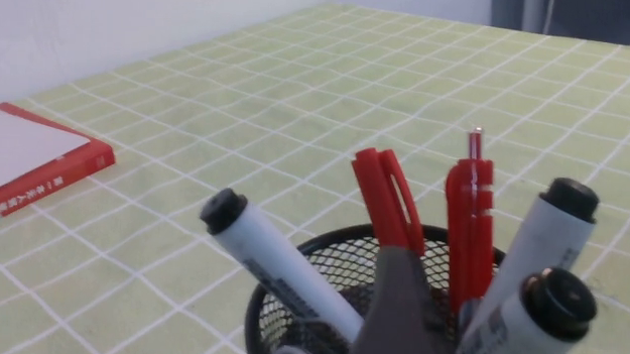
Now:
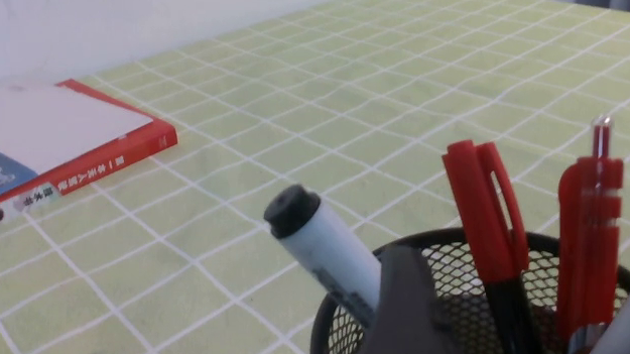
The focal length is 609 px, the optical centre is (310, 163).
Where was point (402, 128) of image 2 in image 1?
[330, 143]
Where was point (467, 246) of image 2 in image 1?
[376, 240]
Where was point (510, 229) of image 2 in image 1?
[409, 223]
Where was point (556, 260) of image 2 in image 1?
[447, 247]
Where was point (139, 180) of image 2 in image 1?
[79, 199]
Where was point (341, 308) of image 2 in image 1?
[270, 295]
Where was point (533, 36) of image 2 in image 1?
[448, 56]
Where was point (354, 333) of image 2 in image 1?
[283, 318]
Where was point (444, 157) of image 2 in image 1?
[353, 163]
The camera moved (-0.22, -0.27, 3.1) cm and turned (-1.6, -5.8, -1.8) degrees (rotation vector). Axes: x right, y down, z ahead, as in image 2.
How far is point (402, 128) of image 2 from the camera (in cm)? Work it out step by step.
In image 1: (330, 143)
Lens distortion: small
With the camera's turn undone = (330, 143) rotated by (1.6, 5.8, 1.8) degrees = (393, 127)
Parallax in x = 393 - 402 = -9 px, too small to triangulate
Depth ≈ 46.5 cm
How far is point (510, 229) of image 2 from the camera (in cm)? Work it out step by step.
In image 1: (409, 223)
Lens distortion: small
With the camera's turn undone = (409, 223) rotated by (1.6, 5.8, 1.8) degrees = (472, 211)
Parallax in x = 472 - 510 = -38 px
Pixels from centre = 472 - 310 = 162 px
Depth = (focal length * move right - pixels from centre * move ahead) / parallax = (609 * (-0.22) - 162 * 3.1) / (-38) = (-133.98 - 502.2) / (-38) = -636.18 / (-38) = 16.7 cm
